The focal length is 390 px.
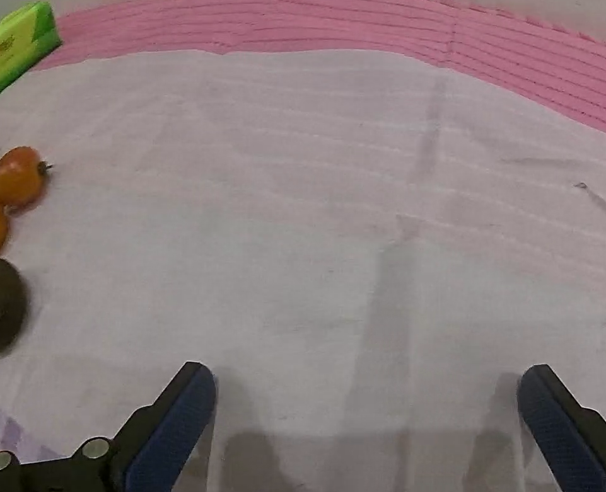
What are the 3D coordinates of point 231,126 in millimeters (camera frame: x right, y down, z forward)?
(-37, -59, 188)

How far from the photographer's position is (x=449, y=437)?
9.6 cm

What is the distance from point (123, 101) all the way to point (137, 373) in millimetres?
180

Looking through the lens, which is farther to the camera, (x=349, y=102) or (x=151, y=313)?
(x=349, y=102)

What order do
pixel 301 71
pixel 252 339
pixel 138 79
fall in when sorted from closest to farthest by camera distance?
1. pixel 252 339
2. pixel 301 71
3. pixel 138 79

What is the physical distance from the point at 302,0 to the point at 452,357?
11.96 inches

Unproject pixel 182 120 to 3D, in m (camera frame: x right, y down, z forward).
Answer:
(-0.067, -0.068, 0.197)

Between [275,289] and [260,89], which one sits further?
[260,89]

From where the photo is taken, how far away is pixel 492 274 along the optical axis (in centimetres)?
12.4

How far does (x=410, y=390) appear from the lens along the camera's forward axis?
10.6cm

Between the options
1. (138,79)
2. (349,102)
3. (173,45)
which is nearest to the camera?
(349,102)

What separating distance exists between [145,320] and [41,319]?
0.06 m

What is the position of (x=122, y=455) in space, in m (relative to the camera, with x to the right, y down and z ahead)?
(-0.040, 0.042, 0.067)

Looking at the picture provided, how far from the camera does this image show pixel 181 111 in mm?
203

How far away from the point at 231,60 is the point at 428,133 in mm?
141

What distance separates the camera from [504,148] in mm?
157

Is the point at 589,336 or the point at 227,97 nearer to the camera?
the point at 589,336

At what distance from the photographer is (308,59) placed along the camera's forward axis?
218 mm

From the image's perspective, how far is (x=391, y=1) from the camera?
0.893 feet

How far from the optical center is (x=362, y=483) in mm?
93

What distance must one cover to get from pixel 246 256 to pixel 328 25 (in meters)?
0.20

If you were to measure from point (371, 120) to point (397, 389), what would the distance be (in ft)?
0.41

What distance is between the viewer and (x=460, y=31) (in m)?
0.24
